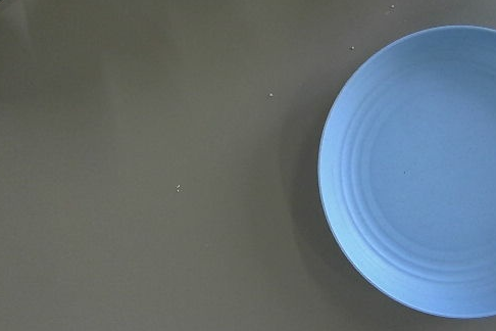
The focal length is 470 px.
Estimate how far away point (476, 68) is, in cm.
38.6
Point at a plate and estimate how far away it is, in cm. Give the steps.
Location: (461, 156)
Edge pixels: (461, 27), (461, 317)
Span in the image = 317 - 27 = 290 px
Real span ≈ 22.4 cm
Depth = focal length × real span / span in the image = 470 × 22.4 / 290 = 36.3 cm
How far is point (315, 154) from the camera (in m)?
0.389
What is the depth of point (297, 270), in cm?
38.4
